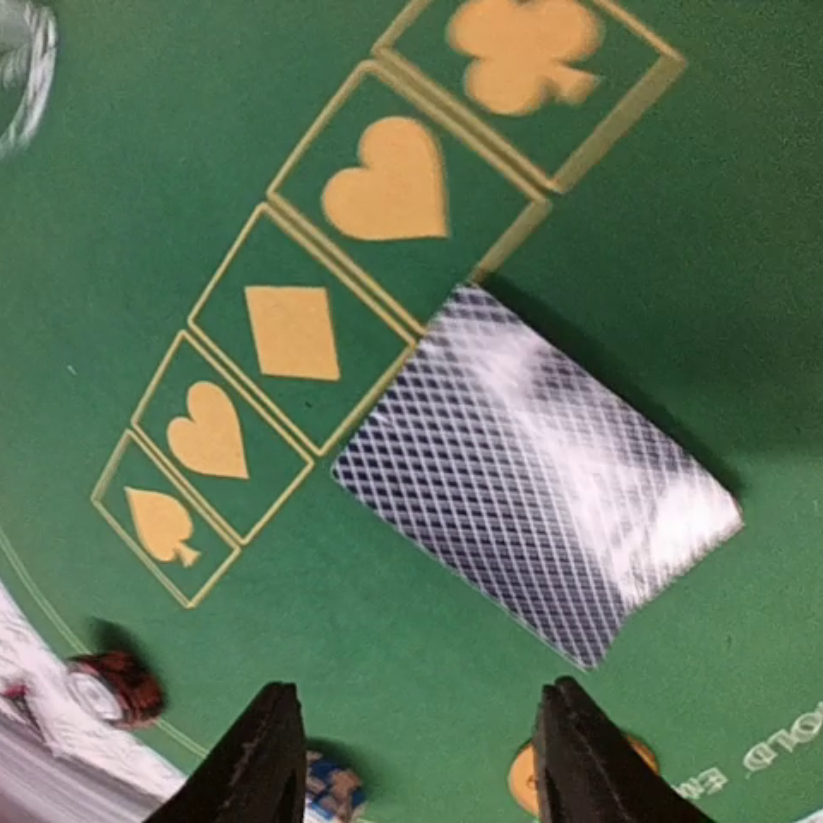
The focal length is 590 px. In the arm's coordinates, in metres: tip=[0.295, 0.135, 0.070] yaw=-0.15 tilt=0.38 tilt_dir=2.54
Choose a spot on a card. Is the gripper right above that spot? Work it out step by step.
Card: at (501, 458)
Where the gripper would land: (492, 552)
Offset right in the image ≈ 0.002 m
Offset up in the image ≈ 0.026 m
Image right, in the arm's axes = (cos(yaw), sin(yaw)) = (cos(-0.15), sin(-0.15)) = (0.989, -0.149)
Image up, in the arm's axes = (-sin(yaw), cos(yaw)) = (0.149, 0.989)
Move = offset right × image right + offset up × image up = 0.002 × (0.989, -0.149) + 0.026 × (0.149, 0.989) = (0.006, 0.025) m
Target = tip + move = (0.295, 0.135) + (0.006, 0.025) = (0.301, 0.160) m
Distance to move = √(0.006² + 0.025²) = 0.026 m
Lined up (within 0.02 m)? 0.026 ≥ 0.02, so no
